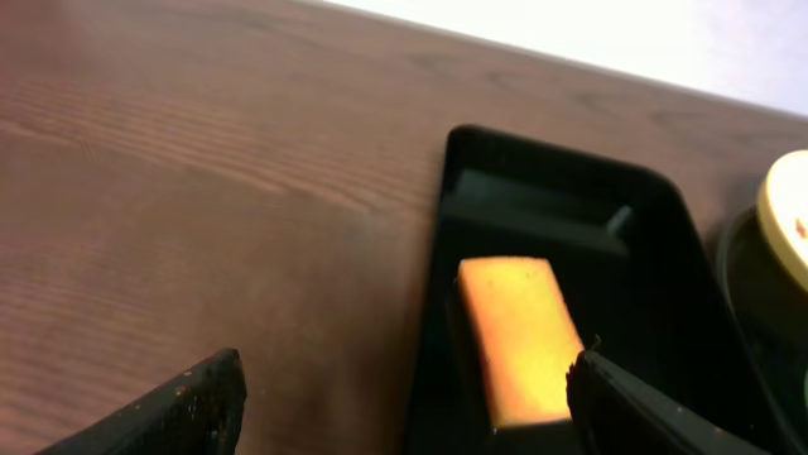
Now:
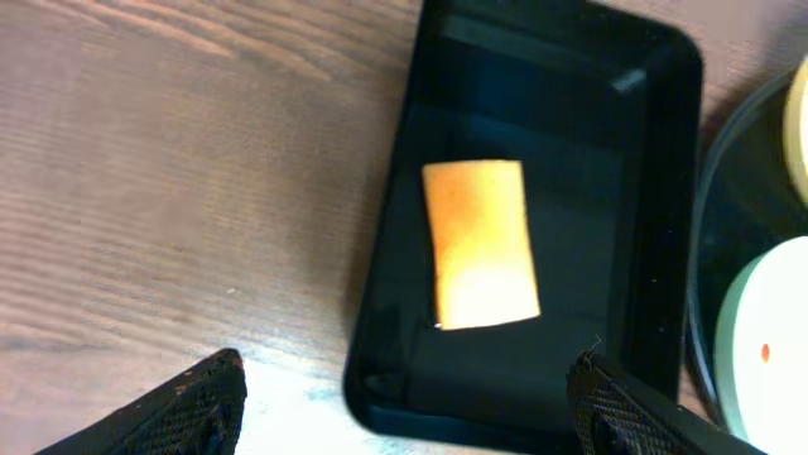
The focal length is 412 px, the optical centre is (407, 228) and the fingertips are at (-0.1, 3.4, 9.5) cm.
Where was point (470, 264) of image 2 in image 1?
[518, 350]
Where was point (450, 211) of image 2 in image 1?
[490, 300]
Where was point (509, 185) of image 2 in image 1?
[542, 276]
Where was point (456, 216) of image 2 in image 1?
[497, 304]
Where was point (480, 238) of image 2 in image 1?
[525, 325]
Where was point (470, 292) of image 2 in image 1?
[524, 376]
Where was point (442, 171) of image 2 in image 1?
[478, 264]
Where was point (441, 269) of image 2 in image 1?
[489, 355]
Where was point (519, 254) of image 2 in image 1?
[566, 339]
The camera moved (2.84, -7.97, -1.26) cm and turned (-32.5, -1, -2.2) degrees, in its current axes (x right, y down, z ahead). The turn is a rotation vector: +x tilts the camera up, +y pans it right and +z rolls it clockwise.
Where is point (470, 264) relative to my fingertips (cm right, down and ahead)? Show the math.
Same point in image 1: (518, 350)
Lens distortion: small
With the camera's turn undone = (518, 350) rotated by (32.5, 1, 2.2) degrees = (525, 114)
Parallax in y = 114 - 264 = -150 px
Pixels from centre = 114 - 228 = -114 px
Depth = (focal length · move down - pixels from centre · move ahead) / parallax = (412 · (-7.97) - (-114) · (-1.26)) / (-150) = (-3283.64 - 143.64) / (-150) = -3427.28 / (-150) = 22.8 cm
Right of the camera = (x - centre x) · depth / focal length = (470 - 407) · 22.8 / 412 = 3.5 cm
Down from the camera = (y - centre y) · depth / focal length = (264 - 228) · 22.8 / 412 = 2.0 cm
From the fingertips = (right, down, depth) - fingertips = (3.5, 2.0, 22.8) - (-0.1, 3.4, 9.5) = (3.6, -1.4, 13.3) cm
Is that point where the fingertips would close? no
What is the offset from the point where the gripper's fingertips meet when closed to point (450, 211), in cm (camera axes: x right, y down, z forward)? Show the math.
Same point in image 1: (490, 300)
Lens distortion: small
With the camera's turn undone = (490, 300) rotated by (32.5, 1, 2.2) degrees = (505, 60)
Parallax in y = 60 - 211 = -151 px
Pixels from centre = 60 - 228 = -168 px
Depth = (focal length · move down - pixels from centre · move ahead) / parallax = (412 · (-7.97) - (-168) · (-1.26)) / (-151) = (-3283.64 - 211.68) / (-151) = -3495.32 / (-151) = 23.1 cm
Right of the camera = (x - centre x) · depth / focal length = (450 - 407) · 23.1 / 412 = 2.4 cm
Down from the camera = (y - centre y) · depth / focal length = (211 - 228) · 23.1 / 412 = -1.0 cm
From the fingertips = (right, down, depth) - fingertips = (2.4, -1.0, 23.1) - (-0.1, 3.4, 9.5) = (2.5, -4.4, 13.6) cm
Is that point where the fingertips would close? no
